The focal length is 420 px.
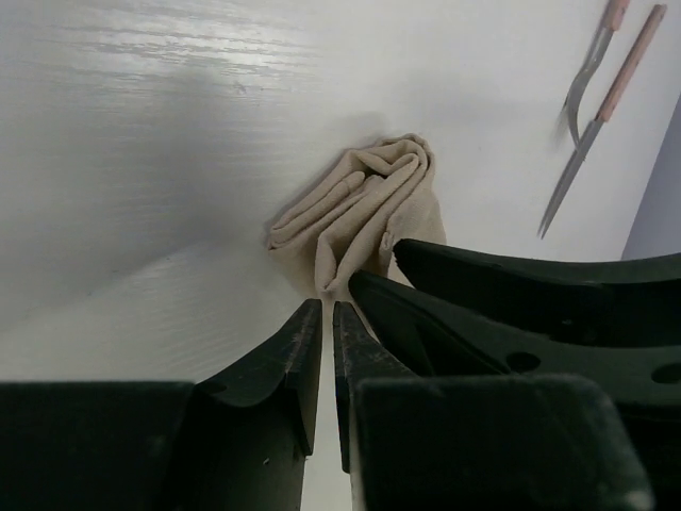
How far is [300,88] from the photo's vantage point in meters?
0.173

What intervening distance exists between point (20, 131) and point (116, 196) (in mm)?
31

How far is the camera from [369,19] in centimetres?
18.3

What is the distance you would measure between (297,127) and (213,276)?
73mm

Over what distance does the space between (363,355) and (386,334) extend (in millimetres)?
68

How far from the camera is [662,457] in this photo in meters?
0.080

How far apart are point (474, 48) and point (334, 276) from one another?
0.162 m

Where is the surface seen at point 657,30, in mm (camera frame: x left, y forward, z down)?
(-301, 396, -222)

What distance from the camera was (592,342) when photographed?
0.138 meters

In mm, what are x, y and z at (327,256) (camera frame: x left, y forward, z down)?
(7, 171, -2)

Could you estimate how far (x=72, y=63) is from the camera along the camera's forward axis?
121 millimetres

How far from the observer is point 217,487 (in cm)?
5.1

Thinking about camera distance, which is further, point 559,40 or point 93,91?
point 559,40

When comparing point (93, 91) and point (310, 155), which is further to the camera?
point (310, 155)

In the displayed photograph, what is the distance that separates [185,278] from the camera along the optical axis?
0.555 ft

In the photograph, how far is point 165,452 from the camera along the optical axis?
3.6 cm

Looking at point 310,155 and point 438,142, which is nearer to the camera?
point 310,155
